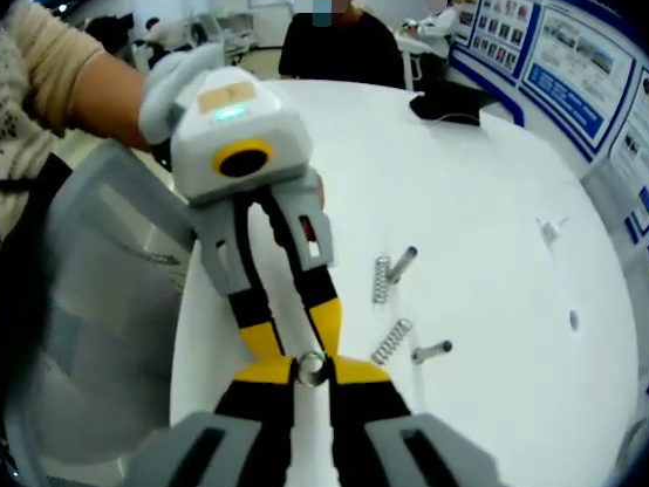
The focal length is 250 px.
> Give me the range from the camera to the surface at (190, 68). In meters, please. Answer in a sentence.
The surface at (190, 68) lies at roughly 0.08m from the camera.
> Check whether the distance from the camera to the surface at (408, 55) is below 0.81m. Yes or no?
No
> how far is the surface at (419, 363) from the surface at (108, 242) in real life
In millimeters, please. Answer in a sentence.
From the surface at (108, 242) to the surface at (419, 363) it is 352mm.
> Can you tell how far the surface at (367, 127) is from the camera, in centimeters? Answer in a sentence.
Relative to the camera, the surface at (367, 127) sits at a depth of 44cm.
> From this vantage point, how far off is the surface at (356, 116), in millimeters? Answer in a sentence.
Looking through the camera, the surface at (356, 116) is about 463mm away.
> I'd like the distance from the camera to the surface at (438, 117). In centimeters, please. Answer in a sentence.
The surface at (438, 117) is at a depth of 49cm.
